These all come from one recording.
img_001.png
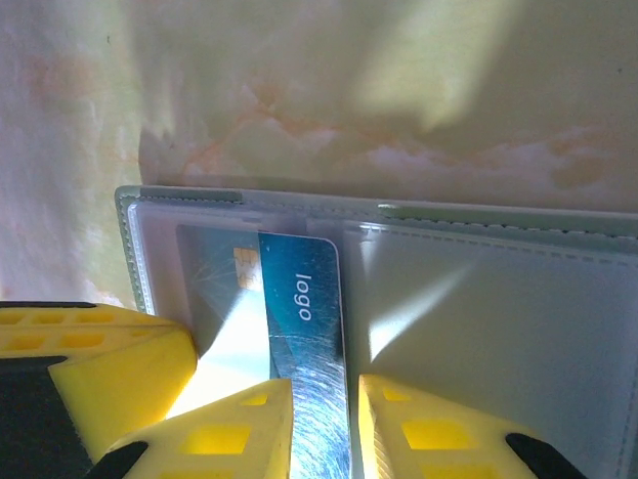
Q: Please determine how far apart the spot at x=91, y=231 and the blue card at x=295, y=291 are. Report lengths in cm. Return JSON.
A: {"answer_cm": 12.3}
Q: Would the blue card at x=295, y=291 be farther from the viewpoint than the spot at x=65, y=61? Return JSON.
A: {"answer": false}
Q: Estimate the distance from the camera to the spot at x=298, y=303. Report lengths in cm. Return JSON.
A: {"answer_cm": 9.6}
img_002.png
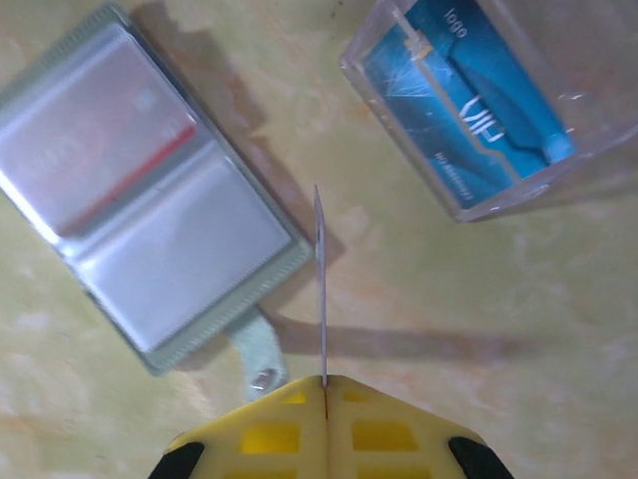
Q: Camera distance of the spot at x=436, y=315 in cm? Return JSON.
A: {"answer_cm": 21.0}
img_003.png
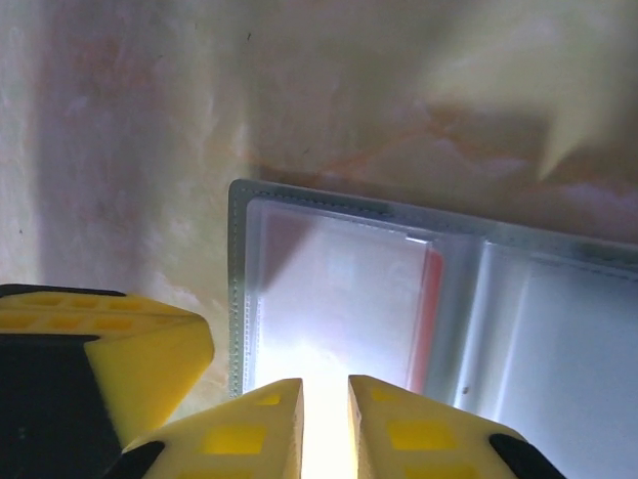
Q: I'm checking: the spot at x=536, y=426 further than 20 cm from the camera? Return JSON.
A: {"answer": false}
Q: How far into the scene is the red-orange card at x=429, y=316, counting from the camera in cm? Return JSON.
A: {"answer_cm": 9.6}
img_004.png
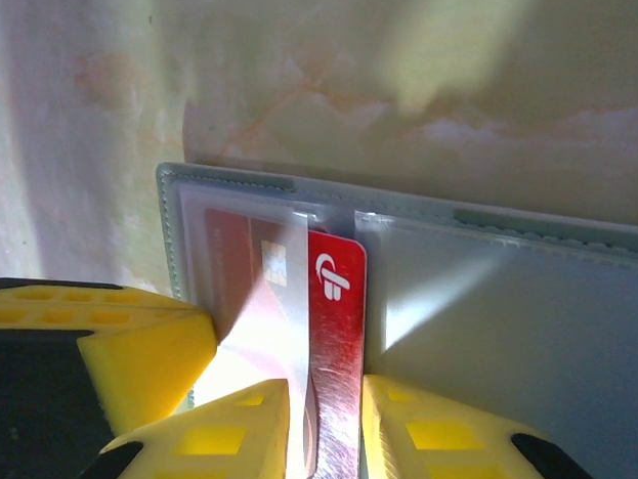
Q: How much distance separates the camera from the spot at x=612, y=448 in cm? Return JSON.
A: {"answer_cm": 6.6}
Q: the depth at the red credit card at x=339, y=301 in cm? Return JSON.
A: {"answer_cm": 9.2}
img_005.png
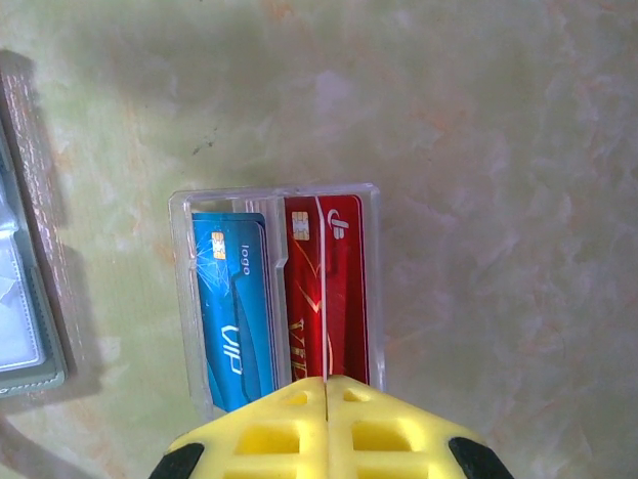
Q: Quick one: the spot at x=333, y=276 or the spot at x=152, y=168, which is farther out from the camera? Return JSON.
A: {"answer": "spot at x=152, y=168"}
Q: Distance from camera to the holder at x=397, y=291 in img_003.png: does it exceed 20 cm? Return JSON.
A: {"answer": false}
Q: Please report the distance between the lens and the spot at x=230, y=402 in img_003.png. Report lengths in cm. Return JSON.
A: {"answer_cm": 7.8}
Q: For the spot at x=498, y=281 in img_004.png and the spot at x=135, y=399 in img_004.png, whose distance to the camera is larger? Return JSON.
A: {"answer": "spot at x=135, y=399 in img_004.png"}
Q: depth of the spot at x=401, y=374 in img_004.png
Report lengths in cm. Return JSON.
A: {"answer_cm": 9.0}
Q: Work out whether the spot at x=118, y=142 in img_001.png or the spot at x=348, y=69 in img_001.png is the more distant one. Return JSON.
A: {"answer": "spot at x=118, y=142 in img_001.png"}
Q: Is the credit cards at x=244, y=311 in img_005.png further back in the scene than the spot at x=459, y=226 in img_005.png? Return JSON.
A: {"answer": false}
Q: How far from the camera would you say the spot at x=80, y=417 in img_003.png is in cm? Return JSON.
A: {"answer_cm": 9.8}
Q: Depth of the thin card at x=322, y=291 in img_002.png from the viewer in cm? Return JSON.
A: {"answer_cm": 20.8}
